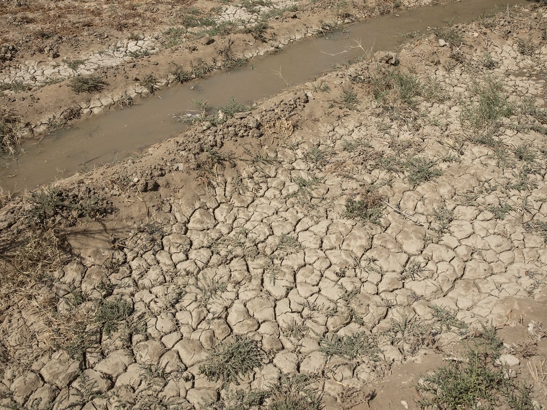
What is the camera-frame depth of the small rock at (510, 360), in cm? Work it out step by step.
Opposite edges: (498, 357), (520, 363)
Real size parallel to the image plane ≈ 17.4 cm
Size in pixels = √((520 − 498)² + (363 − 357)²) = 23 px
Focal length ≈ 450 px
Distance = focal length × real size ÷ size in pixels = 450 × 17.4 ÷ 23 = 340.4 cm
